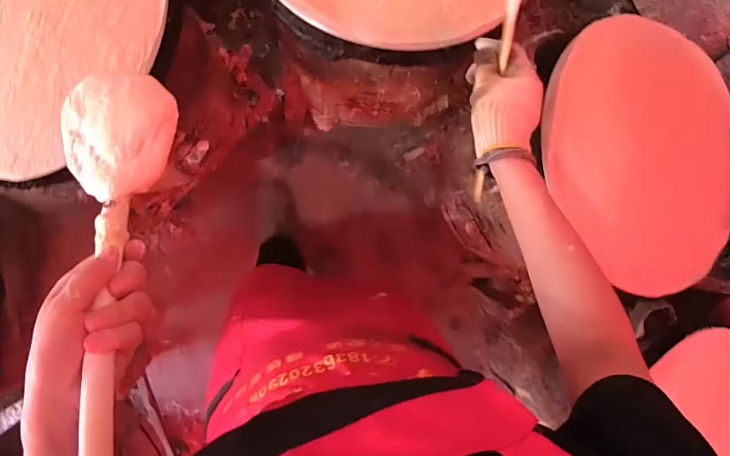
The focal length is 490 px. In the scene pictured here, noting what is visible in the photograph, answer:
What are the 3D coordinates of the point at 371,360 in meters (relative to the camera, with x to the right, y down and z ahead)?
(0.006, 0.124, 0.446)

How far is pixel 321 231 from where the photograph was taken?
1336 mm

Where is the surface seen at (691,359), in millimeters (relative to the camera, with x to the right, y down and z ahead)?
(460, 193, 559)

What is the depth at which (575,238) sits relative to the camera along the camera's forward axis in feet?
1.388

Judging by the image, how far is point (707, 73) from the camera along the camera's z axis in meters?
0.560

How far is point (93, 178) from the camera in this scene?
348 millimetres

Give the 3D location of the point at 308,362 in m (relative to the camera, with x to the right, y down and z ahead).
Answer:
(-0.053, 0.129, 0.451)

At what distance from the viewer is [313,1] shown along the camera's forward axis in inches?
20.03

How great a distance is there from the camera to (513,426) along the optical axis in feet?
0.813

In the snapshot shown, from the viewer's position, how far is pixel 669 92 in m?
0.537

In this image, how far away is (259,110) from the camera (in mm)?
999

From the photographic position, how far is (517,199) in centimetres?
43.6
